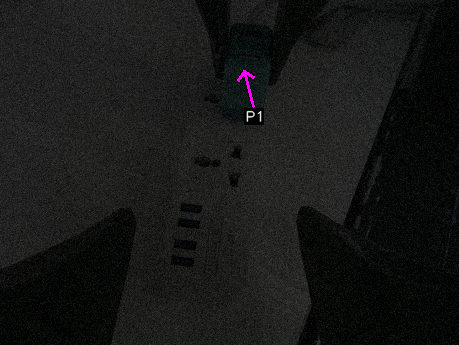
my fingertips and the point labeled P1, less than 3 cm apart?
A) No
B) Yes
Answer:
A) No
